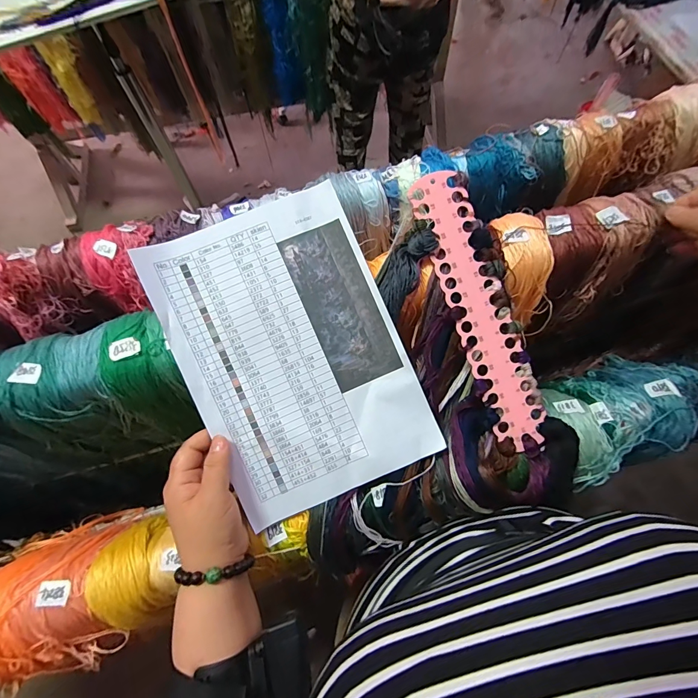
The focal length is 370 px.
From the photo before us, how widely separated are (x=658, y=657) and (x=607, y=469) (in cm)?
26.0

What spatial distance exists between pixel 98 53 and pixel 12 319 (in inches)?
52.69

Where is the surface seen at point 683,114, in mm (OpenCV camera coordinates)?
(492, -345, 537)

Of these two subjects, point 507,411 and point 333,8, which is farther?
point 333,8

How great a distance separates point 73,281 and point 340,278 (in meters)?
0.363

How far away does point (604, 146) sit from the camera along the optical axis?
533 mm

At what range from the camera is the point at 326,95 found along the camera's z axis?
1.520 meters

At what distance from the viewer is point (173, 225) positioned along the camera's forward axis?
0.478 meters

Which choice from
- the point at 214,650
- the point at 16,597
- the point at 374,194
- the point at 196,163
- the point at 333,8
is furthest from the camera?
the point at 196,163

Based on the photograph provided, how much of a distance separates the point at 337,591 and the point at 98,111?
1.829m

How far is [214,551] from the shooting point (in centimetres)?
31.1

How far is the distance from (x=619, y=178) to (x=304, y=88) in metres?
1.334

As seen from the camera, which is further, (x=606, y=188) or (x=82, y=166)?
(x=82, y=166)

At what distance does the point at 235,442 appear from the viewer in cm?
36.1

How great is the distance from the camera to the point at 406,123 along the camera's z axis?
1366mm

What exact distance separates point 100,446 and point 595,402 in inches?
22.27

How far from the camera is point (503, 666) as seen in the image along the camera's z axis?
0.179m

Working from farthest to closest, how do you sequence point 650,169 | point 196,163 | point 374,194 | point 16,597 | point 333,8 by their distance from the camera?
point 196,163, point 333,8, point 650,169, point 374,194, point 16,597

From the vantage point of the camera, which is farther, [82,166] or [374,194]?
[82,166]

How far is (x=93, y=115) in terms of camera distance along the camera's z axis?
4.669 ft

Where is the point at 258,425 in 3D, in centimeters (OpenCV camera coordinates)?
(-9.0, 7.6, 36.2)

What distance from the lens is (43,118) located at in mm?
1426

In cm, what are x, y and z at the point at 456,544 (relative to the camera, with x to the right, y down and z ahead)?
(9.9, 17.9, 33.5)
